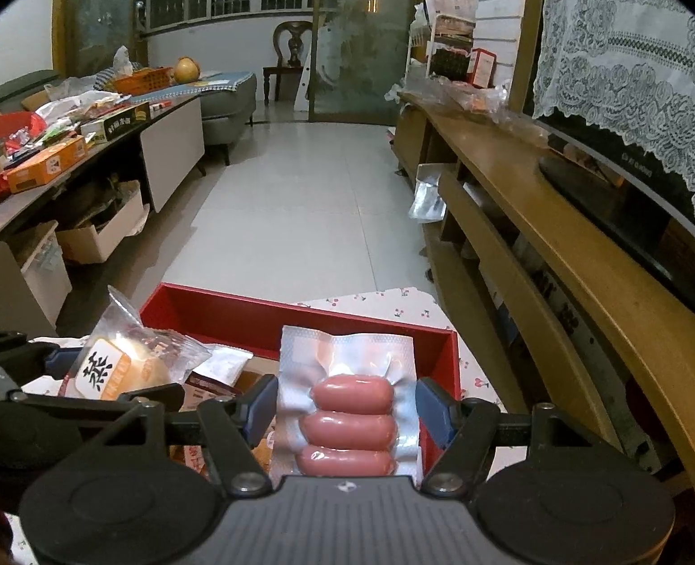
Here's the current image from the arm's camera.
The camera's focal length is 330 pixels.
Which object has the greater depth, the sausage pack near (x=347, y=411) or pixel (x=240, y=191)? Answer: pixel (x=240, y=191)
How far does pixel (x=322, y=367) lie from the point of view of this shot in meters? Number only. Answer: 0.141
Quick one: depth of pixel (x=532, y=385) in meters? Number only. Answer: 0.484
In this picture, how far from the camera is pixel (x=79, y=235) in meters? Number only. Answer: 0.588
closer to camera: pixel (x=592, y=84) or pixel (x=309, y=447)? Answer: pixel (x=309, y=447)
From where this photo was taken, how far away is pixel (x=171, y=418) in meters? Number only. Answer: 0.080
